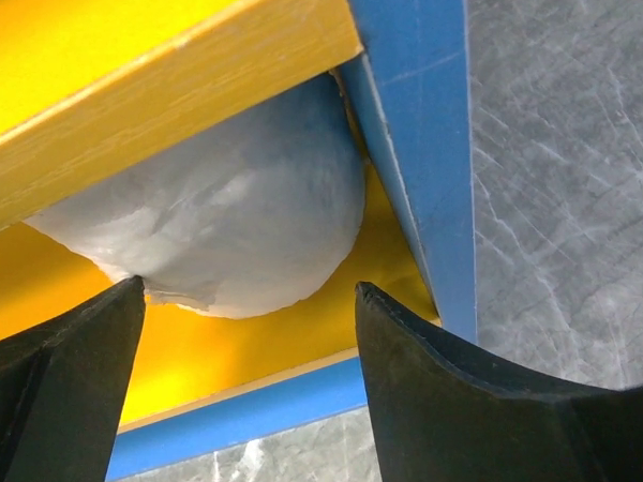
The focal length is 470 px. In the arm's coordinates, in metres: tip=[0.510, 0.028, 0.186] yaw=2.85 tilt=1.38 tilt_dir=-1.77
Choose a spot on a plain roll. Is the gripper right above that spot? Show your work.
Plain roll: pixel (230, 224)
Spot straight below the gripper: (246, 290)
Offset right in the image ≈ 0.014 m, ignoring height (the point only appears left of the landing spot because of the viewpoint)
Offset up in the image ≈ 0.003 m
Image right, in the arm's axes = (cos(yaw), sin(yaw)) = (cos(2.85), sin(2.85)) = (-0.958, 0.287)
Image up, in the arm's axes = (-sin(yaw), cos(yaw)) = (-0.287, -0.958)
Move = offset right * image right + offset up * image up = 0.014 * (-0.958, 0.287) + 0.003 * (-0.287, -0.958) = (-0.014, 0.001) m
Target = tip + move = (0.510, 0.028) + (-0.014, 0.001) = (0.496, 0.029) m
Distance to move = sqrt((-0.014)^2 + 0.001^2) = 0.014 m
Lined up (within 0.02 m)? 0.014 < 0.02, so yes
